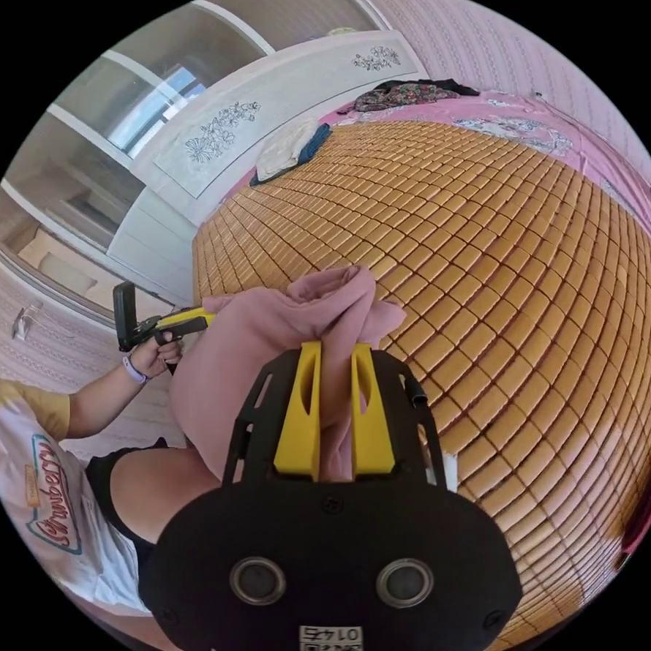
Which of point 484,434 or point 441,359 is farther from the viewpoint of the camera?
point 441,359

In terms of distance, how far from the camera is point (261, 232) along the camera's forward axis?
0.426m

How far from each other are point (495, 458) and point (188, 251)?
1480 mm

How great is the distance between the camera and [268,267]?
351mm

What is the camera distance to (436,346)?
0.175 meters

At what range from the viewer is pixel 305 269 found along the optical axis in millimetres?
298

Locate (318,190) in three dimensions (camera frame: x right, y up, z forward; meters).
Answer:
(-0.017, 0.294, 0.398)

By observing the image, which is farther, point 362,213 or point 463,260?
point 362,213

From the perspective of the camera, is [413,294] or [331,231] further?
[331,231]

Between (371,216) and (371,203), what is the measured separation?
0.122 feet

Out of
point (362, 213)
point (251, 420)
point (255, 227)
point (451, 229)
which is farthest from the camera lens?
point (255, 227)

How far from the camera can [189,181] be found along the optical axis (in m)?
0.742

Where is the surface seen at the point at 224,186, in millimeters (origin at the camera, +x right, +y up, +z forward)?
(-506, 705, 843)

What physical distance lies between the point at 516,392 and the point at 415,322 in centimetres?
11.7

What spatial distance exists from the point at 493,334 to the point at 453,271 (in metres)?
0.081

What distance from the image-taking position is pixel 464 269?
190 millimetres

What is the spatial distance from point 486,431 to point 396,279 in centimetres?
18.0

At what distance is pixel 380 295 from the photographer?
0.739ft

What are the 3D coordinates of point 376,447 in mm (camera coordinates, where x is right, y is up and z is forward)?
(17, -40, 60)

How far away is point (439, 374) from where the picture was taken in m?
0.163

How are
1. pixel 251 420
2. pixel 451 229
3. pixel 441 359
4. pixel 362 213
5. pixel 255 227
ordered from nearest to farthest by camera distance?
pixel 251 420 < pixel 441 359 < pixel 451 229 < pixel 362 213 < pixel 255 227

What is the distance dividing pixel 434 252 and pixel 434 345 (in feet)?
0.381

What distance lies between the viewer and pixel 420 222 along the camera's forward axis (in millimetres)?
242
